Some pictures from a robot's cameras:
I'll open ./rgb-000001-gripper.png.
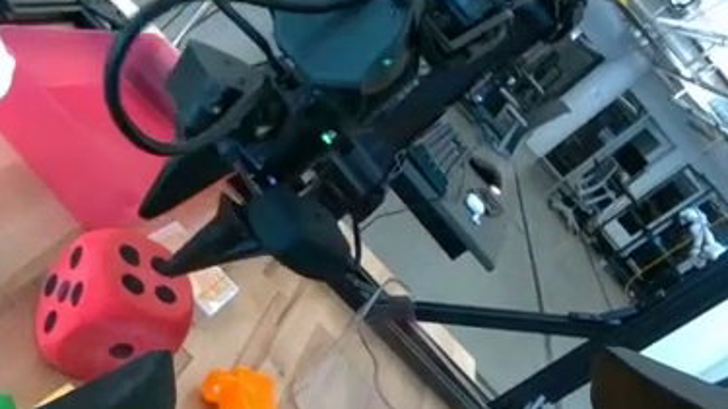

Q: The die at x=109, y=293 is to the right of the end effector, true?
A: Nope
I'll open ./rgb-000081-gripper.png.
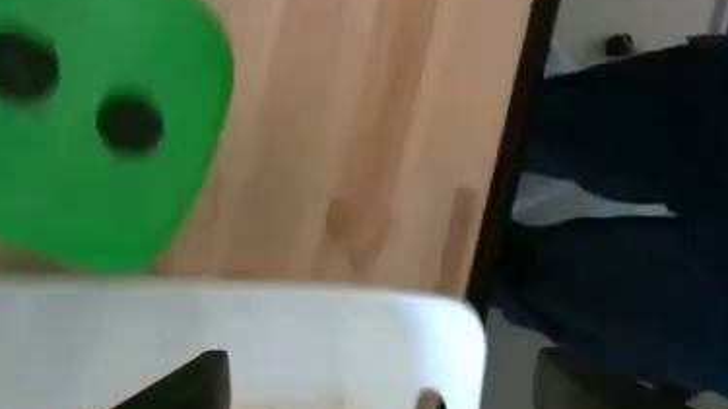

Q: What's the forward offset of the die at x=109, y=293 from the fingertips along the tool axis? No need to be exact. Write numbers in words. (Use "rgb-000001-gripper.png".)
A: Two hundred sixty-nine millimetres
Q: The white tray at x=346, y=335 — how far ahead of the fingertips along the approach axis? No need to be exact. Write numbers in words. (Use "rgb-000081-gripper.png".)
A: One hundred thirty-nine millimetres
